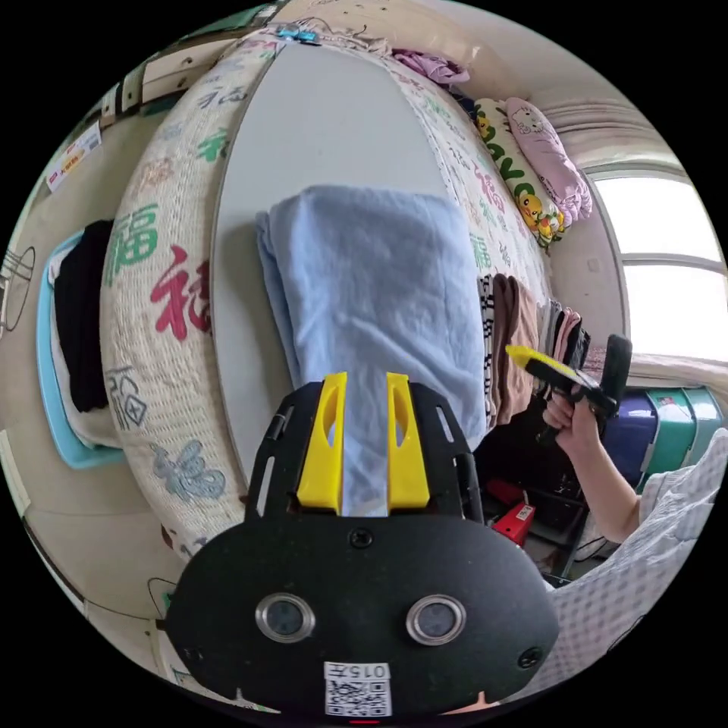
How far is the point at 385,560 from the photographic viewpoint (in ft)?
0.133

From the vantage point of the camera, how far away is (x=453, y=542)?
0.043 m

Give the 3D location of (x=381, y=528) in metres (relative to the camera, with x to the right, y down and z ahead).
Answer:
(0.004, 0.042, 0.047)

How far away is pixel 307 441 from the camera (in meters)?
0.080

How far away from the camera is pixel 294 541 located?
0.044 metres

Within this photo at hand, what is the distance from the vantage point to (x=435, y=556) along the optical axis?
0.040 metres

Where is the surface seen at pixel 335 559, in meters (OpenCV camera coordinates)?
(-0.008, 0.047, 0.040)

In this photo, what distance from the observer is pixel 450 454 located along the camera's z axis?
0.074 meters

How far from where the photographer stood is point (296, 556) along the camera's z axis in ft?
0.131

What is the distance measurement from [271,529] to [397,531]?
0.114ft

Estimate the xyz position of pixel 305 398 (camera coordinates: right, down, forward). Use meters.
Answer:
(-0.031, 0.014, 0.101)

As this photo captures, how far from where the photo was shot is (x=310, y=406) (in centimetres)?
9.6

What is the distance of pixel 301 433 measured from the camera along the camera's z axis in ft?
0.273
